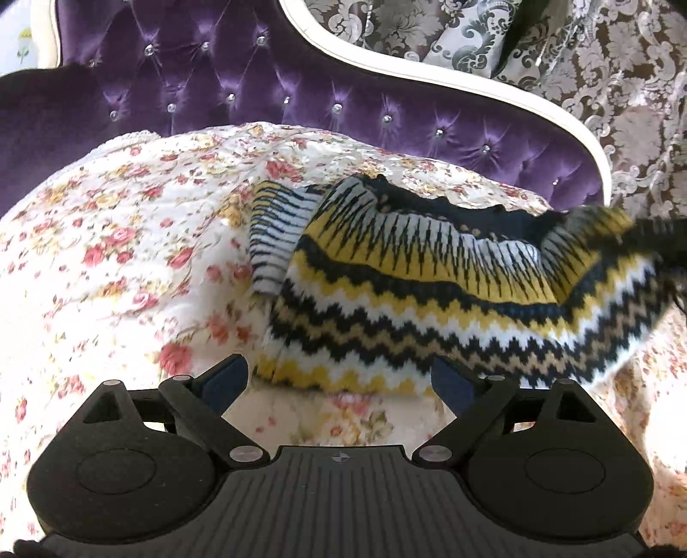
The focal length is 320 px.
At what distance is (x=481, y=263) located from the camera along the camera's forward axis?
0.254 m

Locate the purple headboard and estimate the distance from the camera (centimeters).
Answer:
(258, 95), 45.4 centimeters

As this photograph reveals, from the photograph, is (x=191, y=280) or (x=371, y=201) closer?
(x=191, y=280)

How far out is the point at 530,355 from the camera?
8.06 inches

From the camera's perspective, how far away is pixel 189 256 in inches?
8.46

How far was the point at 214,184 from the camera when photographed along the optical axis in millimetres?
300

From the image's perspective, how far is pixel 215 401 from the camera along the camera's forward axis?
4.03 inches

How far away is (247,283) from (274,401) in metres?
0.084

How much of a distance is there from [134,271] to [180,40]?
42.5cm

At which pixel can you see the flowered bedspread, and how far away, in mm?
(107, 258), 204 mm

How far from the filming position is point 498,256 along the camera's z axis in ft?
0.877

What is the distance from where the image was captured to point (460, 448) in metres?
0.061

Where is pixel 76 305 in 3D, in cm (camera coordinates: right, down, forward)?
(-18.6, 1.4, 16.9)

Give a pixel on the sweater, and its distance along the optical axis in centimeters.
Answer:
(430, 301), 21.4 centimeters

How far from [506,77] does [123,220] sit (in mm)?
625

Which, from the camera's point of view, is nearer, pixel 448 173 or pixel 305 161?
pixel 305 161

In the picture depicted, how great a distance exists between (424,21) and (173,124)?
1.537ft

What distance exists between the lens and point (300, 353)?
0.176 meters

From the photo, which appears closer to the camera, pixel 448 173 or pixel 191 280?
pixel 191 280

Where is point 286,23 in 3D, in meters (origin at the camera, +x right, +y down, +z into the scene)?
(-0.091, -0.443, 0.398)
